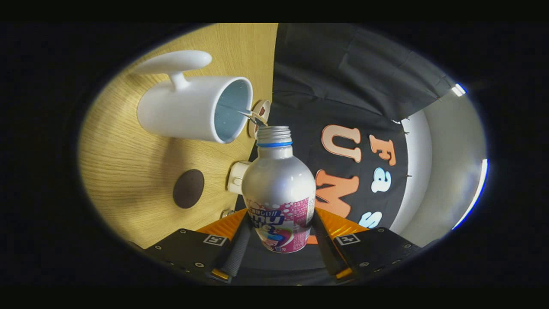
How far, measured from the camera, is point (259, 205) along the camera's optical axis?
105 mm

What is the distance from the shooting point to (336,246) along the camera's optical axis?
0.226 feet

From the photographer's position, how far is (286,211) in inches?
4.06

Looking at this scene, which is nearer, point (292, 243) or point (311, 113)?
point (292, 243)

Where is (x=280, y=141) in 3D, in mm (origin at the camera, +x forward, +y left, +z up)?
(105, -1, 16)

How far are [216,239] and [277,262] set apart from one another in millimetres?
881

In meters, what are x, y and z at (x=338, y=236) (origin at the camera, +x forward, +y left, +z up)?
(0.077, -0.041, -0.060)

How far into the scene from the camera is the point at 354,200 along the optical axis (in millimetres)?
745

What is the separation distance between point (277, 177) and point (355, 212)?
874 millimetres

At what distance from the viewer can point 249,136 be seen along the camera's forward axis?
0.545 metres

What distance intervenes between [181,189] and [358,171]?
2.908 ft

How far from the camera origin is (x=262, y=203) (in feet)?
0.337

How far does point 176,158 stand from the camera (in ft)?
0.540

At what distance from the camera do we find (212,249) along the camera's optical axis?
0.060 meters

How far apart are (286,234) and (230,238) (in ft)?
0.173

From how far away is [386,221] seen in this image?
705mm

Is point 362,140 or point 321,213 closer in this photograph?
point 321,213

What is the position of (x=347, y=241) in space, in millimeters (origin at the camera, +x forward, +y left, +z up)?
(69, -45, -61)

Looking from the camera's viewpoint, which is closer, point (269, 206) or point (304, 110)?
point (269, 206)

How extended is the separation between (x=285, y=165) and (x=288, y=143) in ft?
0.063

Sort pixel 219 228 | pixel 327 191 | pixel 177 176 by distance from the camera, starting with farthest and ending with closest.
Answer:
pixel 327 191
pixel 177 176
pixel 219 228

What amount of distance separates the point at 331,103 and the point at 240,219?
998 mm

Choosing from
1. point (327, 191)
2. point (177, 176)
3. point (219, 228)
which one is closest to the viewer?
point (219, 228)
